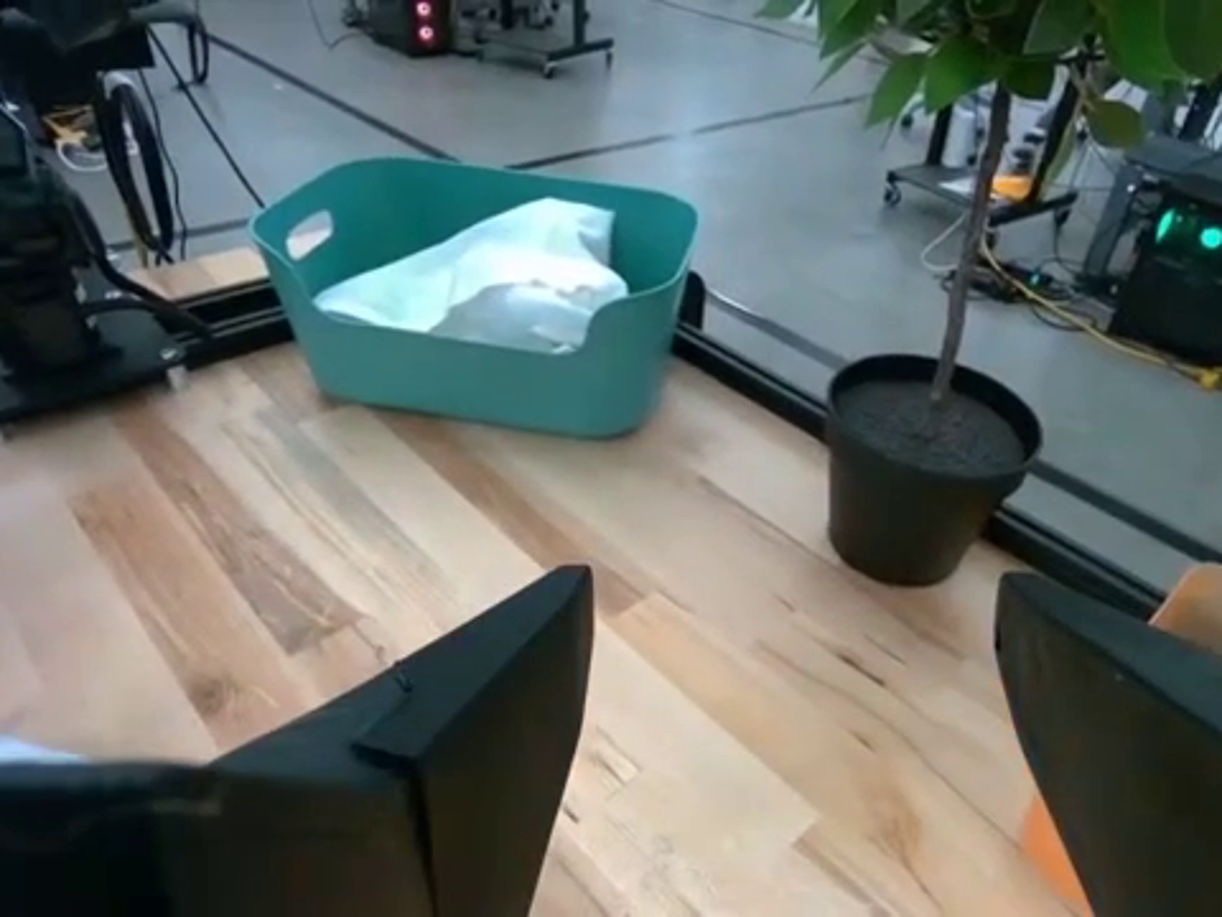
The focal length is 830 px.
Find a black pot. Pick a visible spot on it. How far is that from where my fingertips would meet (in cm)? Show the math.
Where the fingertips would meet: at (798, 605), depth ~ 10.9 cm
Black pot: at (912, 508), depth ~ 44.2 cm
Ahead = object depth - fingertip depth = 44.2 - 10.9 = 33.3 cm
Right of the fingertips ~ 9.3 cm
Down from the fingertips ~ 0.5 cm
Total distance = sqrt(ahead**2 + right**2 + down**2) = sqrt(33.3**2 + 9.3**2 + 0.5**2) = 34.6 cm
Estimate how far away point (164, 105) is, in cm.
365.9
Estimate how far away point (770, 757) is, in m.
0.392
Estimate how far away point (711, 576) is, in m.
0.482
